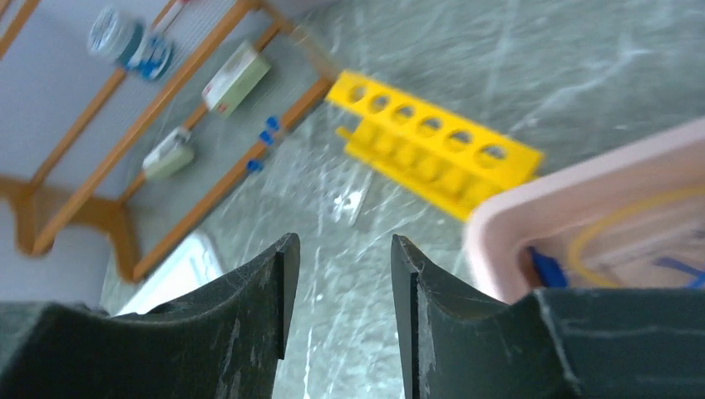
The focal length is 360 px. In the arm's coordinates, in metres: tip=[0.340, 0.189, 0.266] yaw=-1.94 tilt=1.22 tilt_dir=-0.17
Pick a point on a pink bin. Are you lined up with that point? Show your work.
Pink bin: pixel (537, 215)
Going straight down, the gripper lands at: (475, 282)
Error right in the image ~ 0.069 m
Error up in the image ~ 0.036 m
Image right, in the arm's axes = (cos(yaw), sin(yaw)) = (cos(-1.94), sin(-1.94)) = (-0.361, -0.933)
Image up, in the arm's axes = (-sin(yaw), cos(yaw)) = (0.933, -0.361)
Move = error right * image right + error up * image up = 0.069 * (-0.361, -0.933) + 0.036 * (0.933, -0.361) = (0.009, -0.077) m
Goal = tip + move = (0.340, 0.189) + (0.009, -0.077) = (0.349, 0.112) m
Distance to move = sqrt(0.009**2 + (-0.077)**2) = 0.078 m
Lined up (within 0.02 m)? 0.078 >= 0.02, so no
